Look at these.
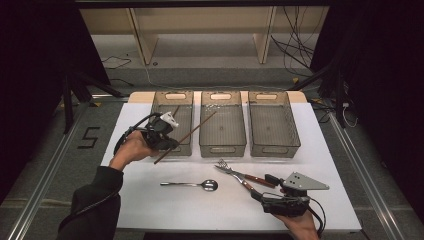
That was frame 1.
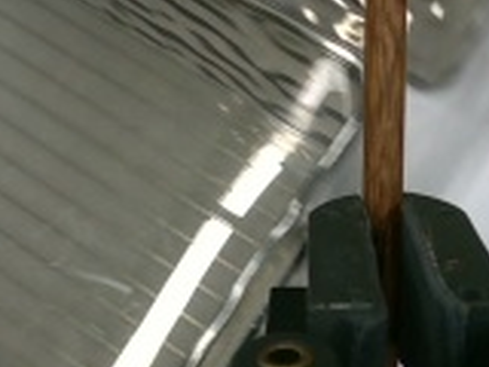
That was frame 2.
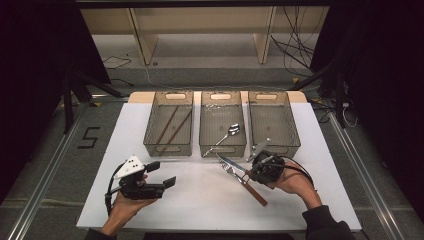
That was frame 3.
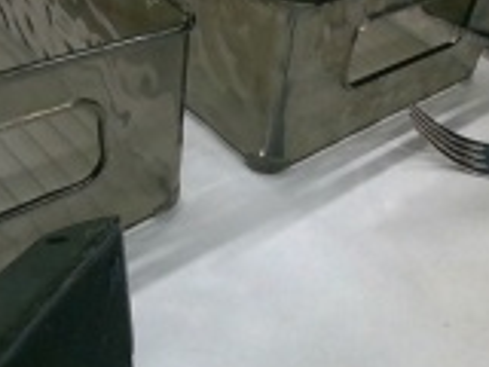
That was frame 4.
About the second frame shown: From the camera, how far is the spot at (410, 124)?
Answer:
21.6 centimeters
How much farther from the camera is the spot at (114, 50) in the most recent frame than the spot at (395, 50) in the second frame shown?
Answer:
10.4 centimeters
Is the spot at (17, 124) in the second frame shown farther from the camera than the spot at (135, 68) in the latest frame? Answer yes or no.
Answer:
yes
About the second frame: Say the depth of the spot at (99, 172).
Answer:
22.7 centimeters
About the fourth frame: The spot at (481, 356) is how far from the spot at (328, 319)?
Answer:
5.3 centimeters
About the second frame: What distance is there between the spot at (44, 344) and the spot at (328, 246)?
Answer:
15.6 centimeters
